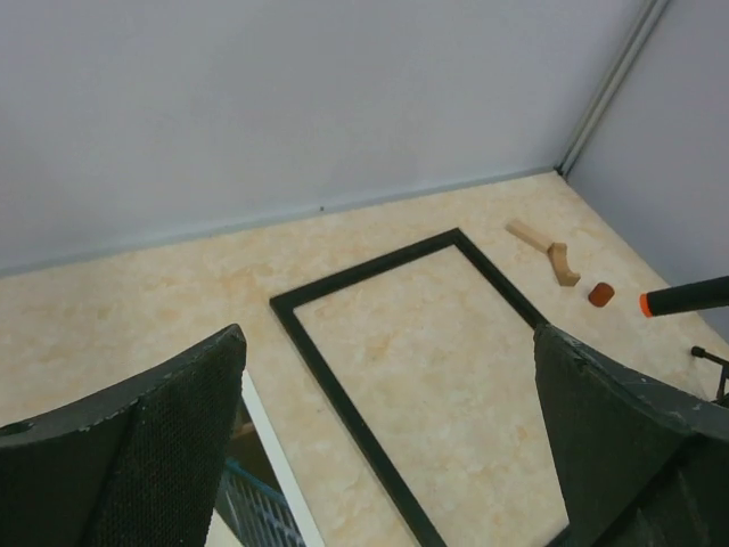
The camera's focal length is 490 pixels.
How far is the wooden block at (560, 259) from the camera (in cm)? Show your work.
Real size: about 8.0 cm
Edge pixels: (553, 244), (572, 286)
Size in pixels = sqrt((572 - 553)^2 + (286 - 244)^2) = 46 px
Depth = focal length * real size / size in pixels = 490 * 8.0 / 46 = 85.2 cm
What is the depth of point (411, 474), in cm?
54.4
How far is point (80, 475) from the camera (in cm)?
6.9
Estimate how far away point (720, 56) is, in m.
0.76
